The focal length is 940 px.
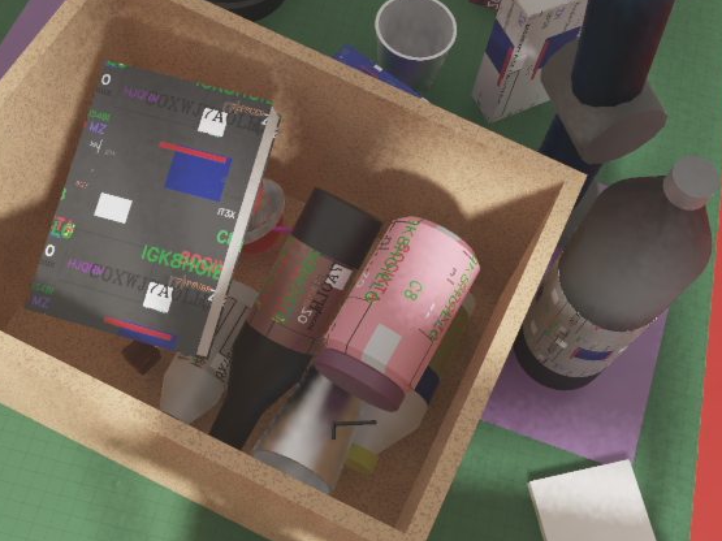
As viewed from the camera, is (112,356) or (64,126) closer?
(64,126)

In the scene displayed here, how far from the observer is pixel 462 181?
0.733 meters

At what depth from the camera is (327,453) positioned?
68.7 cm

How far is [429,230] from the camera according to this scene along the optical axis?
2.211ft

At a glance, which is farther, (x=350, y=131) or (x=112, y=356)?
(x=112, y=356)

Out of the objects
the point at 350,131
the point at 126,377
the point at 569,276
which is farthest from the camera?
the point at 126,377

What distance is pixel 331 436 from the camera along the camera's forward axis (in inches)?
27.26

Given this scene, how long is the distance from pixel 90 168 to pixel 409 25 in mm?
396

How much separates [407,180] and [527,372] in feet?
0.694

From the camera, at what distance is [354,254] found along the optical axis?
0.705 m

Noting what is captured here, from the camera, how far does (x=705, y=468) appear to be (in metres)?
1.646

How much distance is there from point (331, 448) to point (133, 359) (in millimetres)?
206

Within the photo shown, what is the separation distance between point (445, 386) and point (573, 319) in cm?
15.9

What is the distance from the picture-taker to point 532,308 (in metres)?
0.787

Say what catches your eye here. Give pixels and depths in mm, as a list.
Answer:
- bottle [293,310]: 702 mm
- book [155,210]: 662 mm
- cube [141,355]: 796 mm
- cup [311,432]: 687 mm

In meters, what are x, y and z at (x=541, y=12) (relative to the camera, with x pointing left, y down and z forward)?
(-0.155, -0.221, 0.800)

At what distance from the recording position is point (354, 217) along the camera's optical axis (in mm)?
695

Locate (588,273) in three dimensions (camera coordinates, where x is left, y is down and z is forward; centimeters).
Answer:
(-16.0, 0.2, 65.7)
